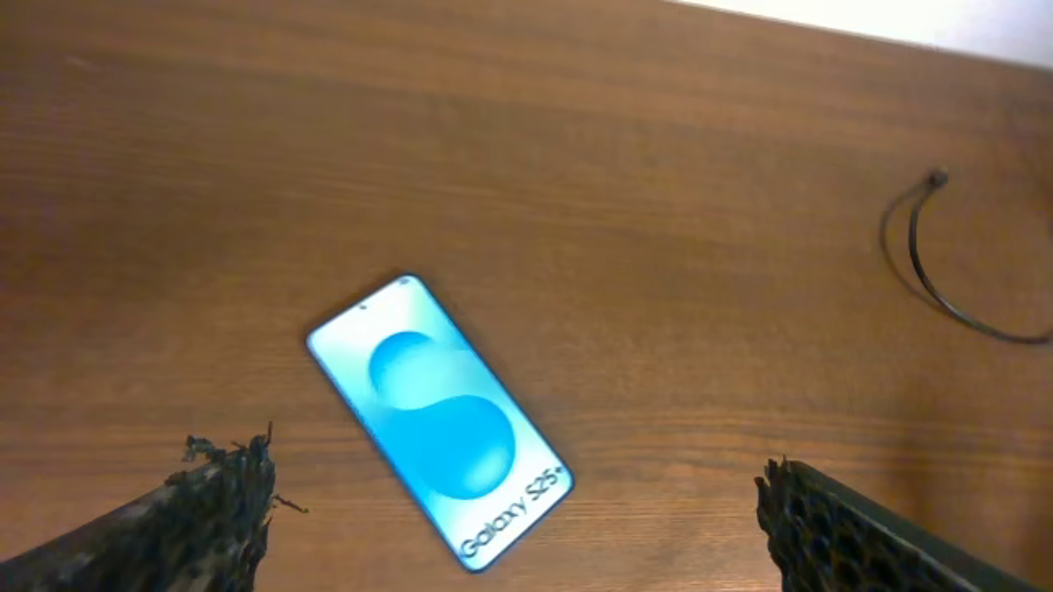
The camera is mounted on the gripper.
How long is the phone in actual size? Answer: Probably 15.6 cm.
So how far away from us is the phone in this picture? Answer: 28.7 cm from the camera.
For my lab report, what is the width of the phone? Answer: Roughly 7.4 cm.
